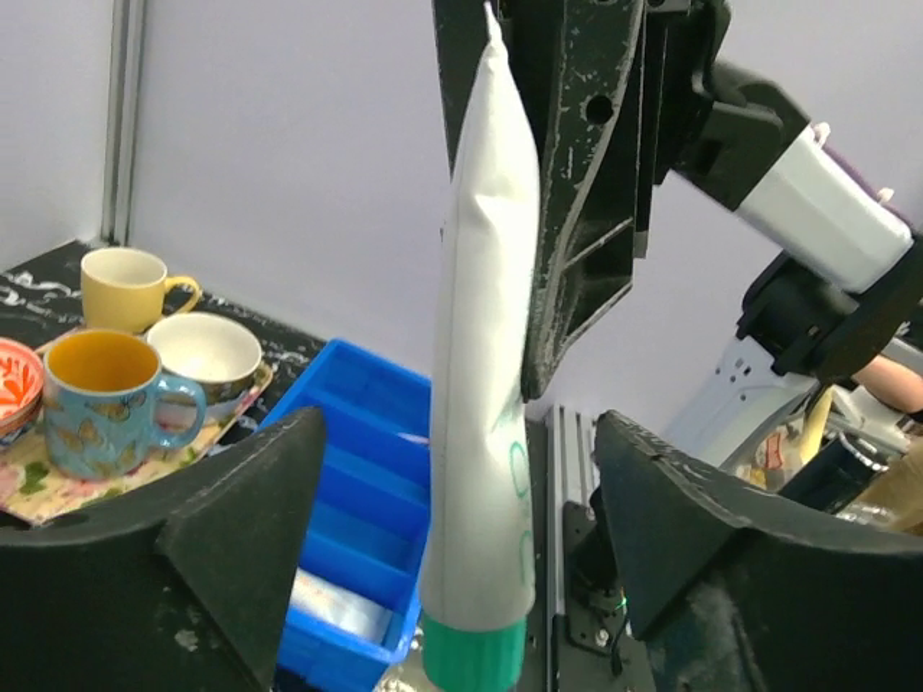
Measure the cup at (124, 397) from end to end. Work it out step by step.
True span ≈ 13.0 cm
Opposite edges: (124, 333), (124, 473)
Span in pixels = 473 - 333 = 140 px
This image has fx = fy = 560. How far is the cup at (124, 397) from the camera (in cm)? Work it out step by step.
Depth = focal length * true span / span in pixels = 560 * 13.0 / 140 = 52.0 cm
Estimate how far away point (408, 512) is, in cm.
57.7
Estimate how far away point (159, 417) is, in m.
0.534
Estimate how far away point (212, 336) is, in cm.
63.2
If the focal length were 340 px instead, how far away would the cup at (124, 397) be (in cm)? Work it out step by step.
Depth = focal length * true span / span in pixels = 340 * 13.0 / 140 = 31.6 cm
